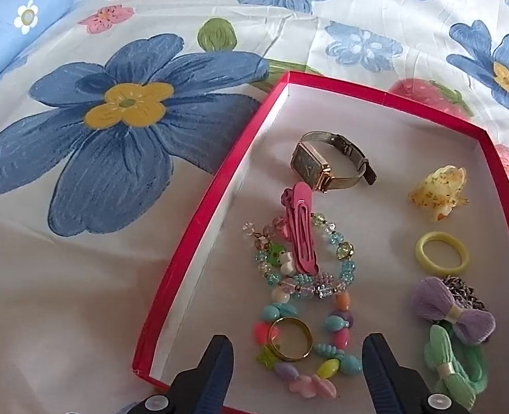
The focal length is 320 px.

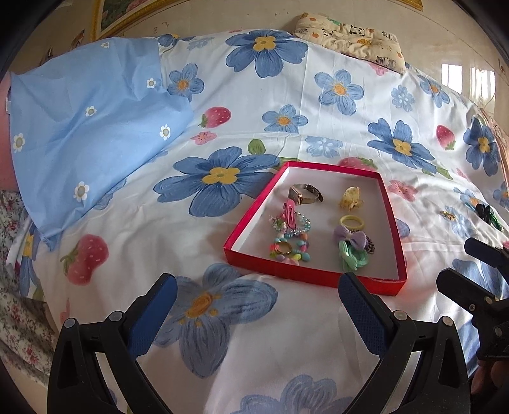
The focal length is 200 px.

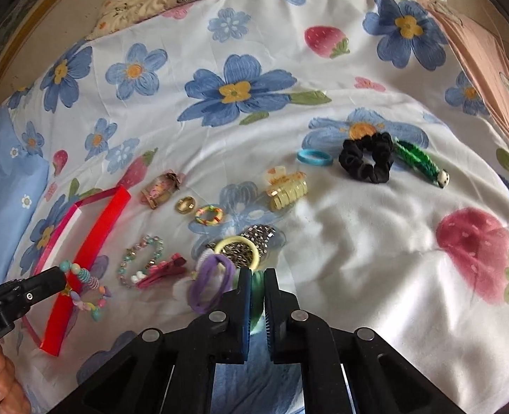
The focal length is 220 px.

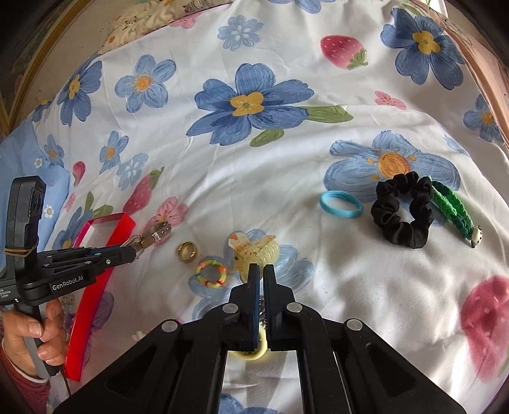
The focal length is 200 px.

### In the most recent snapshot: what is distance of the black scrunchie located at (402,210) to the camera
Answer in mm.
Looks like 140 millimetres.

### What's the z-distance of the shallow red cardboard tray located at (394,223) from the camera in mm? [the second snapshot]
226 millimetres or so.

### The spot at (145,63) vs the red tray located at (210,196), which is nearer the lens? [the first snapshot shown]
The red tray located at (210,196) is closest.

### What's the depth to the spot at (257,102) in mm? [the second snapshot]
585 millimetres from the camera.

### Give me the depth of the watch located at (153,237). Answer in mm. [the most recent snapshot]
213 millimetres from the camera.

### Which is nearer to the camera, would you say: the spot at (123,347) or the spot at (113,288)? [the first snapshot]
The closer one is the spot at (123,347).

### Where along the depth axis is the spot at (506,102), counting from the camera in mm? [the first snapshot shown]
It's roughly 382 millimetres from the lens.

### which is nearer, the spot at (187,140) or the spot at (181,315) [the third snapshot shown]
That would be the spot at (181,315).

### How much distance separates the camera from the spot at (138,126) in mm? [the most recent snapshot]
I'd estimate 425 millimetres.

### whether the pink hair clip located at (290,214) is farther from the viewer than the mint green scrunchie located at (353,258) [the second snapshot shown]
Yes

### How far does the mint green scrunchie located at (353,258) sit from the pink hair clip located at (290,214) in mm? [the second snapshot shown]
Estimated: 123 millimetres.

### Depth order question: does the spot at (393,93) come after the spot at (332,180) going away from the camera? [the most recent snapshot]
Yes

